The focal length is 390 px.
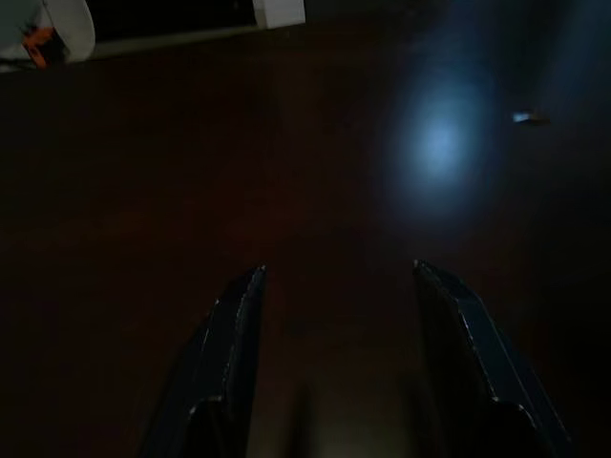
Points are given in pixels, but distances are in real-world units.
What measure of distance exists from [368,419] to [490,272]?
8.4cm

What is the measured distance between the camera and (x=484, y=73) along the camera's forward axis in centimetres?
30.7

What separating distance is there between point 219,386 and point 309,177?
180 millimetres

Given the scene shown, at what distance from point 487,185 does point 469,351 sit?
0.543 feet

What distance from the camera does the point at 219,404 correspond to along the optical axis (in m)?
0.066

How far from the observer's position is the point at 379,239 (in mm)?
194

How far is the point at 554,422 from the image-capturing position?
2.56 inches

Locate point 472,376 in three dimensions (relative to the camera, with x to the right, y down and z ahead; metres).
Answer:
(0.030, 0.026, 0.071)

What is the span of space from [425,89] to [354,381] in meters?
0.240

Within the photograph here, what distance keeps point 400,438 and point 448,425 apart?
0.178ft

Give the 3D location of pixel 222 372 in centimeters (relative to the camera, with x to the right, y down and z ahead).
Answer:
(-1.5, 2.5, 6.9)

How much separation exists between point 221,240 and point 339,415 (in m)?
0.107

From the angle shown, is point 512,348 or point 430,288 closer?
point 512,348

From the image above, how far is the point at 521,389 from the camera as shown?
0.067m

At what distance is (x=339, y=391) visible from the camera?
0.139 metres

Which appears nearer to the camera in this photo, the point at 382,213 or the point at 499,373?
the point at 499,373

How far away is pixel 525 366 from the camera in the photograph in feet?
0.230

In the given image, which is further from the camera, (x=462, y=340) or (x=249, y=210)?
(x=249, y=210)

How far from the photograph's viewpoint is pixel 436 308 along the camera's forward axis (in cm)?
9.0

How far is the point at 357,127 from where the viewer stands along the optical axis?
0.896ft

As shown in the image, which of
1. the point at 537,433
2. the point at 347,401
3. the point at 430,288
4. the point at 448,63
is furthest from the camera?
the point at 448,63

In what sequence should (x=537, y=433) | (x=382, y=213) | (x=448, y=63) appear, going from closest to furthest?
(x=537, y=433)
(x=382, y=213)
(x=448, y=63)

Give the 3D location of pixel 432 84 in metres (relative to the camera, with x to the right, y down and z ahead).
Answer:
(0.100, -0.116, 0.303)
